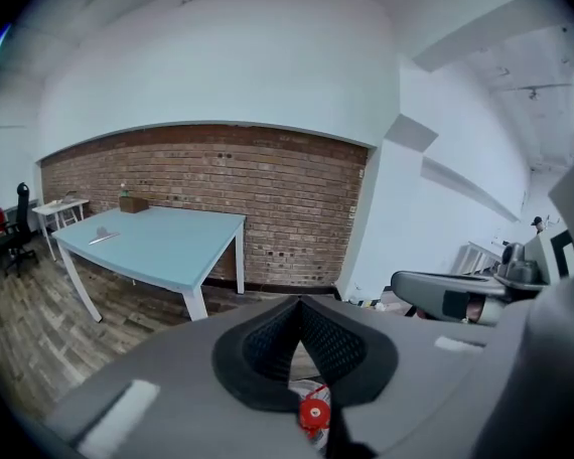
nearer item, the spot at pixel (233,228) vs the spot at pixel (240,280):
spot at pixel (233,228)
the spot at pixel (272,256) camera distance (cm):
131.8
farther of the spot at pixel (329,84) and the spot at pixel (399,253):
spot at pixel (399,253)
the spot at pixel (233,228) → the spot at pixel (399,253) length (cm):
136.0
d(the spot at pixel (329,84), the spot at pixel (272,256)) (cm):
140.9
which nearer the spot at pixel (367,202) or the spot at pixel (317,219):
spot at pixel (367,202)
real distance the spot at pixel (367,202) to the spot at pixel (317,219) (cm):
41.5
